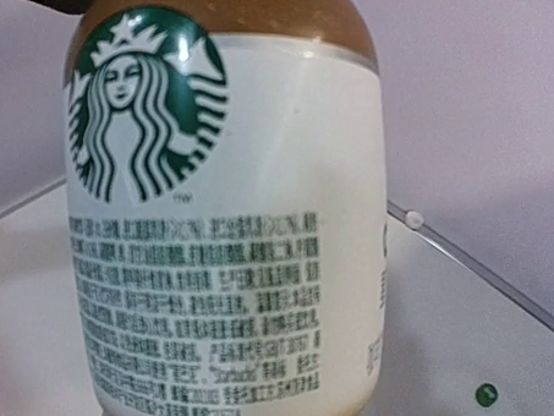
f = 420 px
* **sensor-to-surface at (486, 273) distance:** 62.4 cm
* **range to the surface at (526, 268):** 58.4 cm
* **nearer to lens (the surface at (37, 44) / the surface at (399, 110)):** the surface at (37, 44)
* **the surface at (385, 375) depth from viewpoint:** 47.3 cm
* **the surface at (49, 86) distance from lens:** 55.9 cm
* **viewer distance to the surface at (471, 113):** 54.3 cm
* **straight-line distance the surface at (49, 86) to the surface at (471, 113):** 63.1 cm
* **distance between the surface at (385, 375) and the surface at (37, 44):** 65.3 cm
